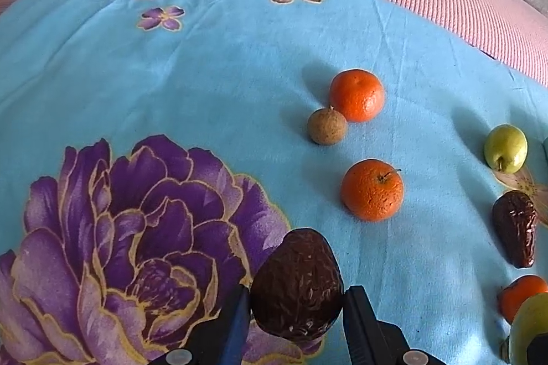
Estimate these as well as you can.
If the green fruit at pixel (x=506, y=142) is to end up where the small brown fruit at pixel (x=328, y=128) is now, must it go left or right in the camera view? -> left
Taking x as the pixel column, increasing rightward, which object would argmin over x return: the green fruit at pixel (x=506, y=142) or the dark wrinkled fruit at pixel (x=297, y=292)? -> the dark wrinkled fruit
